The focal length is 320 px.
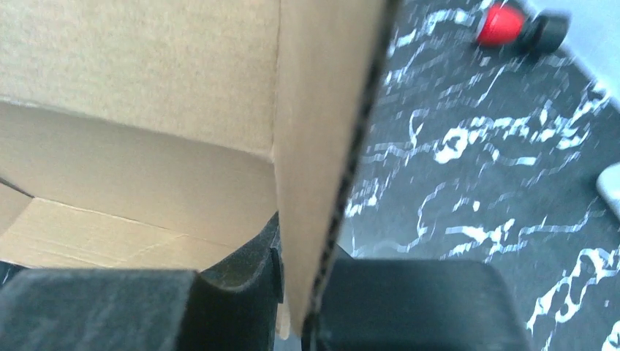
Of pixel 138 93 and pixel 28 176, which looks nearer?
pixel 138 93

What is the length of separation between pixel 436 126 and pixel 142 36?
0.27 m

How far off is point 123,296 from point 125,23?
14.9 cm

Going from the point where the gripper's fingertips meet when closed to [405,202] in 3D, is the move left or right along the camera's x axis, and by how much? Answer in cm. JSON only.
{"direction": "right", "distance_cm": 9.6}

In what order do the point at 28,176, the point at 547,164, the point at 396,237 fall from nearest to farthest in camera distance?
1. the point at 28,176
2. the point at 396,237
3. the point at 547,164

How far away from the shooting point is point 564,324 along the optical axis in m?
0.27

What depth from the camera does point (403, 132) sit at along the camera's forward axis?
31.7 cm

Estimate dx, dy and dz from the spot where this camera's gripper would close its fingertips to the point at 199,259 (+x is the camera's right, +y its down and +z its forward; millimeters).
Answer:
(-73, 41, 79)

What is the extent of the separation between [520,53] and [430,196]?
7.91 inches

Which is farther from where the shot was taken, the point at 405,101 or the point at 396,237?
the point at 405,101

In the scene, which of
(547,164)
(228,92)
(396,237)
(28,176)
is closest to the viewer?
(228,92)

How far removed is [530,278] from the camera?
276 millimetres

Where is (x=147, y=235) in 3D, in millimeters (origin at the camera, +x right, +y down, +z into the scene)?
(-125, 43, 241)

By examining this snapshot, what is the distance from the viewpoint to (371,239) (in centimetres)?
28.6

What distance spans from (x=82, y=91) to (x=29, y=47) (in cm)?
3.0

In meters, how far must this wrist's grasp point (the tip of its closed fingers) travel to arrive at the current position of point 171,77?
0.08

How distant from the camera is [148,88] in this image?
0.15 m

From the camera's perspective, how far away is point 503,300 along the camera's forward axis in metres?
0.03

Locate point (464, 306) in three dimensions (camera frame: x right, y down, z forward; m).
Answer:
(0.015, 0.012, 0.031)

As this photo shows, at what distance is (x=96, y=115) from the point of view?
0.15m

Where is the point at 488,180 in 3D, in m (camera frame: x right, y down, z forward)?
(0.171, 0.001, 0.302)

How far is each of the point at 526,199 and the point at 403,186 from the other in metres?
0.12

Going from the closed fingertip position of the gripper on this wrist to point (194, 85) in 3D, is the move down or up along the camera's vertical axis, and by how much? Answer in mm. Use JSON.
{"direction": "up", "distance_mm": 60}

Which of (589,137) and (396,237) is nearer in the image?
(396,237)

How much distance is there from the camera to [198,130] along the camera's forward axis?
0.484 ft

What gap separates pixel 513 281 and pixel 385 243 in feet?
0.38

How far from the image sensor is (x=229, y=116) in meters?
0.14
